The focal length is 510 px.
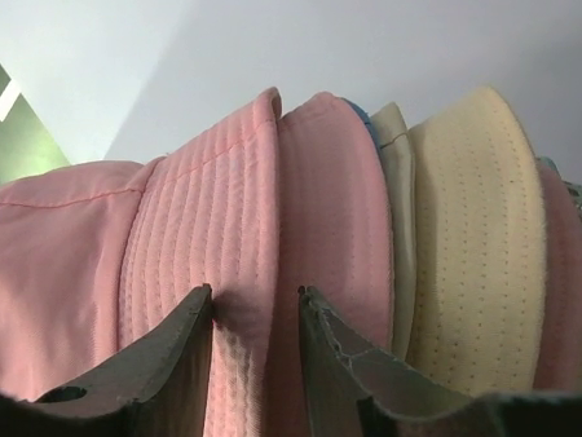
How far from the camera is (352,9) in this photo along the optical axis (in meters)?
0.563

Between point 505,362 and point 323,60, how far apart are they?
550 millimetres

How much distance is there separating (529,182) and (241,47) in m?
0.547

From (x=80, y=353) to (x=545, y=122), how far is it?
25.22 inches

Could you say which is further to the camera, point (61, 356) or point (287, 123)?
point (287, 123)

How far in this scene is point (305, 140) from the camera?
20.1cm

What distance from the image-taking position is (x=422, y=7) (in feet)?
1.781

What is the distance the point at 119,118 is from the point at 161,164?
71.5 centimetres

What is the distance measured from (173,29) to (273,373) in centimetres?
59.5

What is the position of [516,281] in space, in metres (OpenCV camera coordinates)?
(0.065, 0.018, 0.149)

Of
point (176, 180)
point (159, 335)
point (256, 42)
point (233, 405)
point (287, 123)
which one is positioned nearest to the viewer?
point (159, 335)

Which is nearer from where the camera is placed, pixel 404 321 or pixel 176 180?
pixel 404 321

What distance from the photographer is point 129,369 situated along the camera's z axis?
0.275ft

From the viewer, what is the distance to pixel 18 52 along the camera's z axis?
760 millimetres

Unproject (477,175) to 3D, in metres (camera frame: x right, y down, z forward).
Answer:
(0.063, -0.015, 0.176)

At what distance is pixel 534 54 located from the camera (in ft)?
1.855

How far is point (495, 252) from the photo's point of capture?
0.157 m

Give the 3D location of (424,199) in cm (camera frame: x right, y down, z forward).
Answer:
(4.6, -0.6, 17.9)

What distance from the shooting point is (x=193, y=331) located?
0.352 feet

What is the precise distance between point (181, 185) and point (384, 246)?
0.247 feet

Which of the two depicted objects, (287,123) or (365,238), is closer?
(365,238)

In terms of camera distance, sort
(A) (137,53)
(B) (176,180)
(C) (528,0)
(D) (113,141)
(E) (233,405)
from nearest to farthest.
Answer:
(E) (233,405) → (B) (176,180) → (C) (528,0) → (A) (137,53) → (D) (113,141)

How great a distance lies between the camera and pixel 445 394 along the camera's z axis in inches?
2.92
